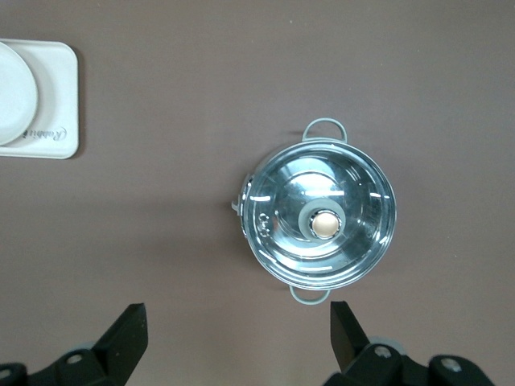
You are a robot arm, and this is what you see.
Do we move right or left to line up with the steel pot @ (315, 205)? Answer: Right
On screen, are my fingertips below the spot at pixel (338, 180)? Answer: Yes
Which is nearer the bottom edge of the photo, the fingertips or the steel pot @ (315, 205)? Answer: The fingertips
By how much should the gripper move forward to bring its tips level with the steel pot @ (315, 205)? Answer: Around 29.2 centimetres
